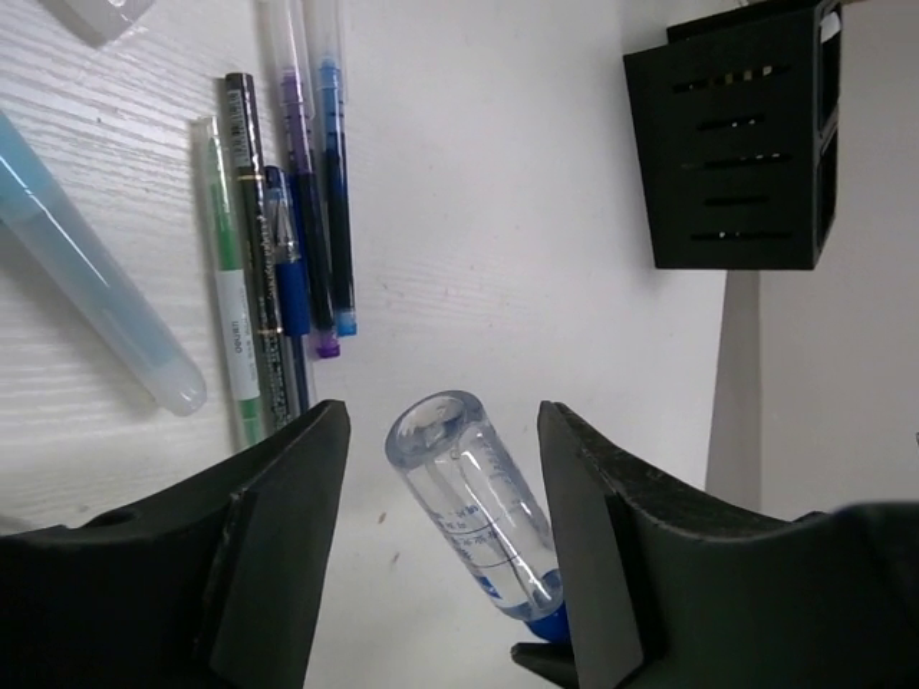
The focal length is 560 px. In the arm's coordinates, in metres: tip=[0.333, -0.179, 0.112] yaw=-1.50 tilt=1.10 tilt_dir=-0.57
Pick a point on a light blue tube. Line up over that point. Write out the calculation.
Light blue tube: pixel (39, 214)
Going straight down, the gripper lands at: (254, 381)
Gap right in the image ≈ -0.066 m
Gap up in the image ≈ 0.054 m
Image right, in the arm's axes = (cos(yaw), sin(yaw)) = (cos(-1.50), sin(-1.50)) = (0.071, -0.997)
Image up, in the arm's axes = (-sin(yaw), cos(yaw)) = (0.997, 0.071)
Move = gap right × image right + gap up × image up = -0.066 × (0.071, -0.997) + 0.054 × (0.997, 0.071) = (0.049, 0.070) m
New position = tip + move = (0.333, -0.179) + (0.049, 0.070) = (0.382, -0.109) m
Distance to move = √(0.049² + 0.070²) = 0.085 m
Already lined up (within 0.02 m)? 0.085 ≥ 0.02, so no
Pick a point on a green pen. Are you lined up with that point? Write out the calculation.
Green pen: pixel (224, 243)
Going straight down, the gripper lands at: (254, 381)
Gap right in the image ≈ -0.009 m
Gap up in the image ≈ 0.051 m
Image right, in the arm's axes = (cos(yaw), sin(yaw)) = (cos(-1.50), sin(-1.50)) = (0.071, -0.997)
Image up, in the arm's axes = (-sin(yaw), cos(yaw)) = (0.997, 0.071)
Move = gap right × image right + gap up × image up = -0.009 × (0.071, -0.997) + 0.051 × (0.997, 0.071) = (0.050, 0.013) m
New position = tip + move = (0.333, -0.179) + (0.050, 0.013) = (0.383, -0.166) m
Distance to move = √(0.050² + 0.013²) = 0.052 m
Lined up (within 0.02 m)? 0.052 ≥ 0.02, so no
